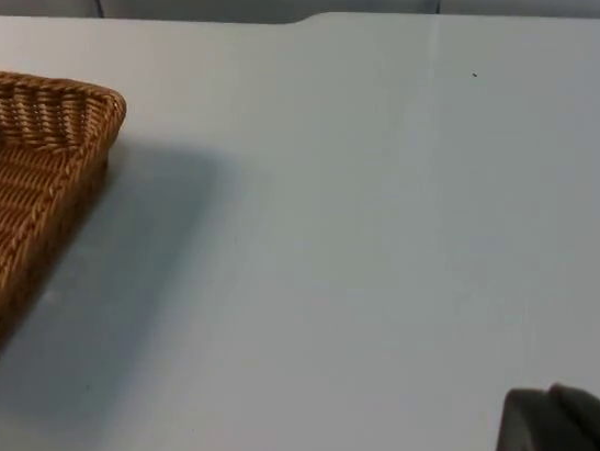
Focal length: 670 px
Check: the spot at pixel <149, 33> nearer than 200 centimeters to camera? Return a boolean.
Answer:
True
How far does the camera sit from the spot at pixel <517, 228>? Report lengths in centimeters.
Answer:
~54.1 centimeters.
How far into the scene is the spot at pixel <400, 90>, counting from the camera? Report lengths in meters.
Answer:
~0.672 meters.
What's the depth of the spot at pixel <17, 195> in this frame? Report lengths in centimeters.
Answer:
~56.6 centimeters.
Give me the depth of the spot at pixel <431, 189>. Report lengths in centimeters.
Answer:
~57.3 centimeters.
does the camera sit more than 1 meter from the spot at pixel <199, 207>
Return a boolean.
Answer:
False
